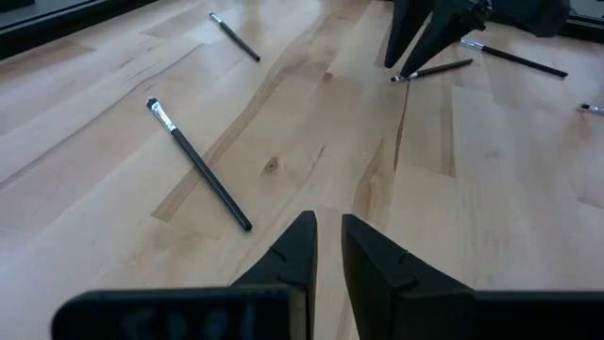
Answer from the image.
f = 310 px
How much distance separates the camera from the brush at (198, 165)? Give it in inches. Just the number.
7.9

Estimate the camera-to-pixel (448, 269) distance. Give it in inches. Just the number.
6.6

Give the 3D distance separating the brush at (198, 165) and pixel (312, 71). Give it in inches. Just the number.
6.9

